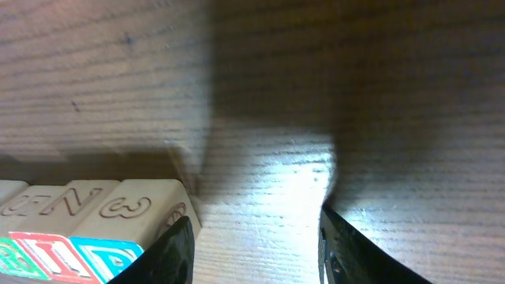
The straight-line distance between the gripper tips and the green block near [18, 265] is 99 mm.
